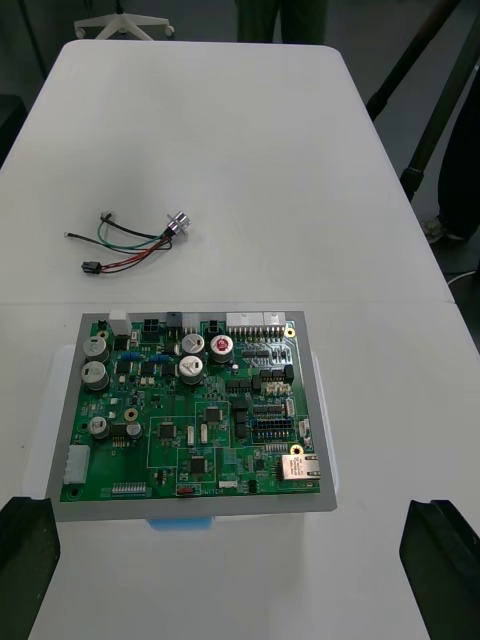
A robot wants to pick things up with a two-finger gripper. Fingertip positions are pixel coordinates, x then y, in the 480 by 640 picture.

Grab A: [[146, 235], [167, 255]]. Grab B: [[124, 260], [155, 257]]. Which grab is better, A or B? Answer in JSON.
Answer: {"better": "A", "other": "slips"}

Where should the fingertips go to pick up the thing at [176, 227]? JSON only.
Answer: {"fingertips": [[141, 250], [152, 262]]}

